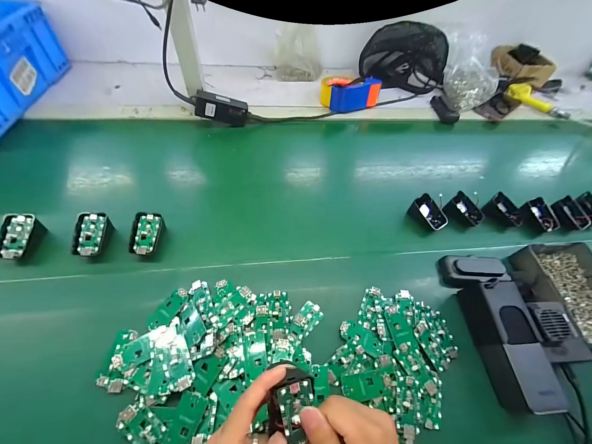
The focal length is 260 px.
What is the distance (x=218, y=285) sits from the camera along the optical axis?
0.385 meters

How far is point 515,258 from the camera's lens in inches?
17.83

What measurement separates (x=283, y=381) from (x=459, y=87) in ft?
2.931

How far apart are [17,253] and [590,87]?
166.5cm

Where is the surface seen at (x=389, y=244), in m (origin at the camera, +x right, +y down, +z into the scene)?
(0.215, 0.051, 0.588)

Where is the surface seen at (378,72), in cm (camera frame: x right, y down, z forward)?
(26.9, -48.3, 83.2)

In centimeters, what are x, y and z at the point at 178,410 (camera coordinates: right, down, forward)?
(-13.7, 21.9, 29.9)

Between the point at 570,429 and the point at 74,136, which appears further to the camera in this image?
the point at 74,136

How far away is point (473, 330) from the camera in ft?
1.255

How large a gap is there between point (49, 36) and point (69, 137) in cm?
25.3

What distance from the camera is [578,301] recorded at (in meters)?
0.430

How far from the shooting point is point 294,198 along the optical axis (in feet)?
2.490

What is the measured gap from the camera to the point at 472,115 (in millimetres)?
730

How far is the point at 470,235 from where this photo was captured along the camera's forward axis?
1.713 feet

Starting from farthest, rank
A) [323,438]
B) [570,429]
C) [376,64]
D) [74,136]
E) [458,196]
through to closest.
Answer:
[376,64] → [74,136] → [458,196] → [570,429] → [323,438]

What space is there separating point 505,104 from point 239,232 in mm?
975

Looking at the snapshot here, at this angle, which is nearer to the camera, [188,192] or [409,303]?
[409,303]

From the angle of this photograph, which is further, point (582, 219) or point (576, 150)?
point (576, 150)

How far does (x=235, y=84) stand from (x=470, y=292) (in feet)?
2.493

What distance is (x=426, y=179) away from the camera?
58.0 centimetres

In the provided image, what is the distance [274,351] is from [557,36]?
1.376 meters

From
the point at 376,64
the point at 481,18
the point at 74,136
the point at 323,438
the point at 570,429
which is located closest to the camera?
the point at 323,438

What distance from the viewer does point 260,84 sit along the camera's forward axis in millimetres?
751
